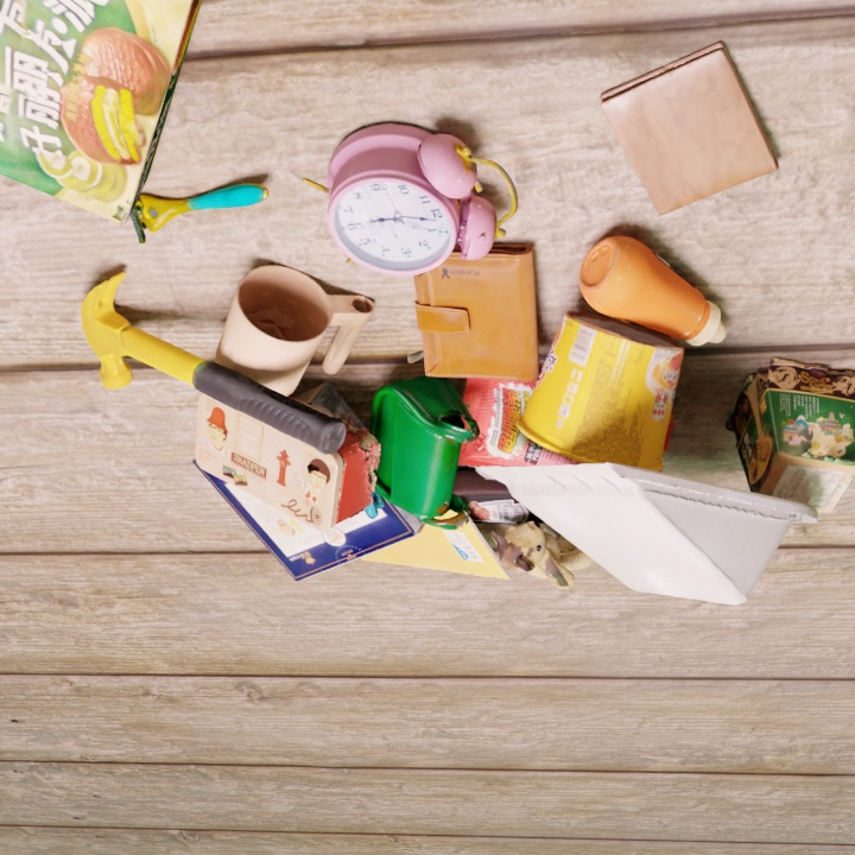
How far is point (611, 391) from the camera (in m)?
0.897
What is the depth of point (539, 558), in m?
1.163
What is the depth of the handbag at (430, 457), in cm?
104.3
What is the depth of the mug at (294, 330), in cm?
98.7
